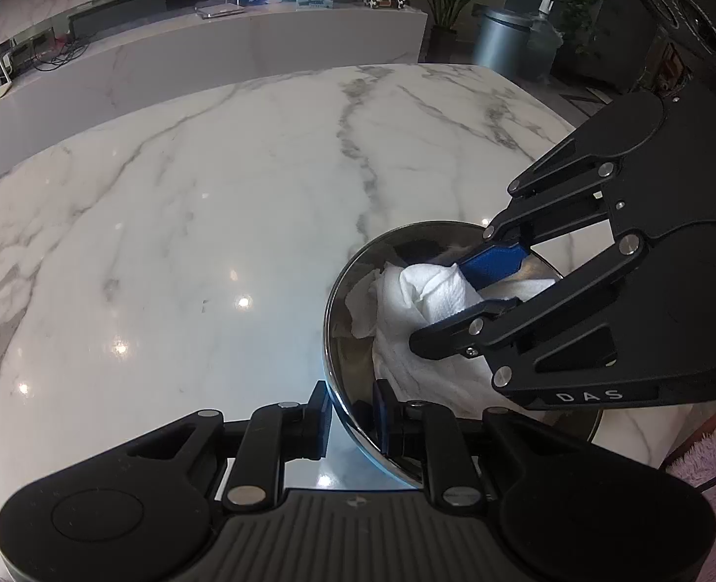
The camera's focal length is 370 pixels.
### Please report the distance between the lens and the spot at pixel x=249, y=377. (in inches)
7.7

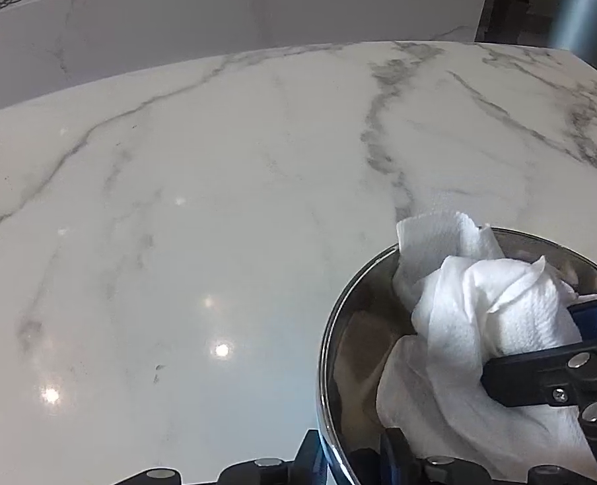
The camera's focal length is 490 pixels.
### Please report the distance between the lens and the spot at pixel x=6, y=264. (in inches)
10.0

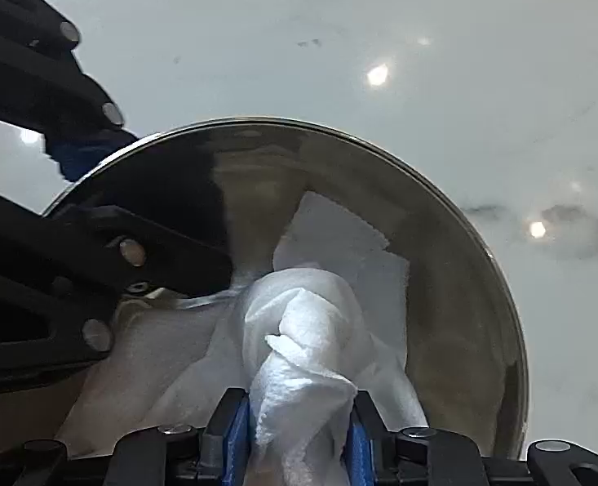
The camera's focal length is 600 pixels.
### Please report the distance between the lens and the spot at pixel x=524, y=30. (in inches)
10.6

